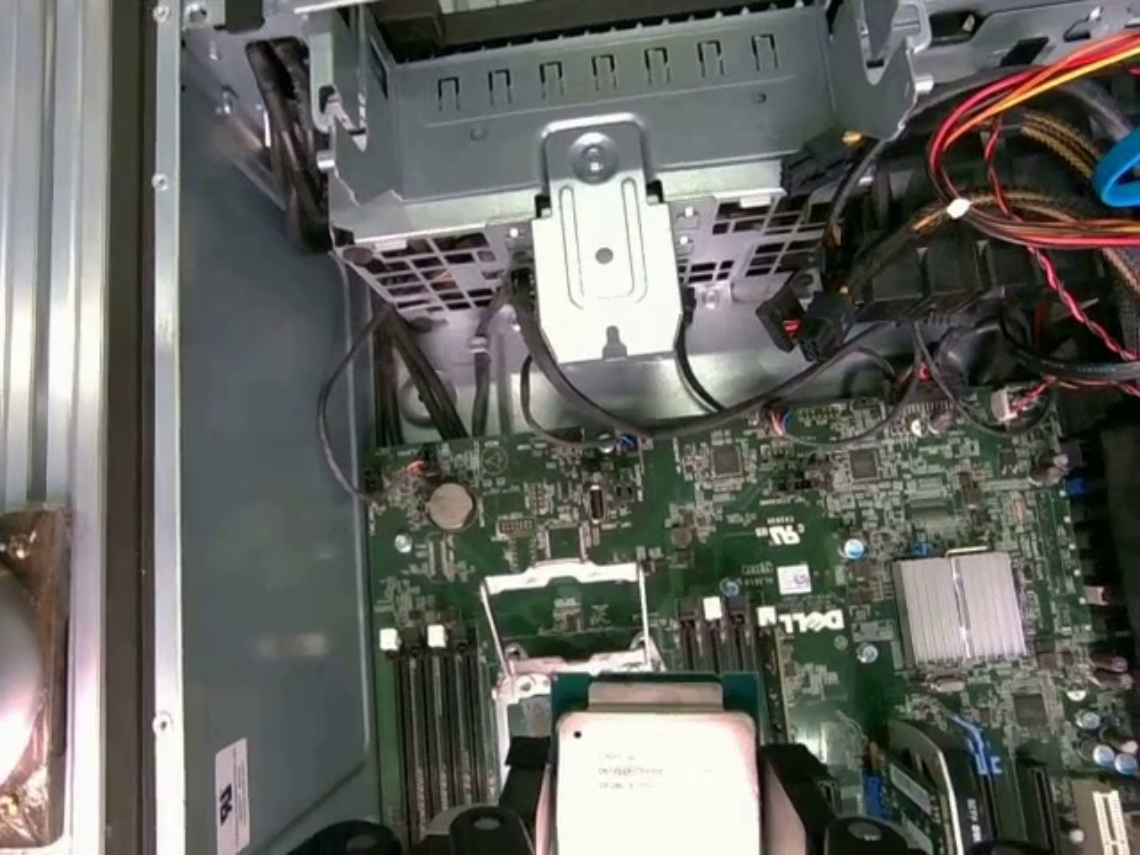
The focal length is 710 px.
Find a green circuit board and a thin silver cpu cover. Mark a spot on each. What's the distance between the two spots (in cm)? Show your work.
Green circuit board: pixel (754, 529), depth: about 30.5 cm
Thin silver cpu cover: pixel (643, 775), depth: about 13.6 cm
Offset in the image plane: about 7.0 cm
Depth offset = 30.5 - 13.6 = 16.9 cm
Straight-line distance = sqrt(offset in the image plane^2 + depth offset^2) = sqrt(7.0^2 + 16.9^2) = 18.3 cm
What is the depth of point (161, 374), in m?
0.18
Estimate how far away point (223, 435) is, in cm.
20.7
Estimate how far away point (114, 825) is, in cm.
16.1
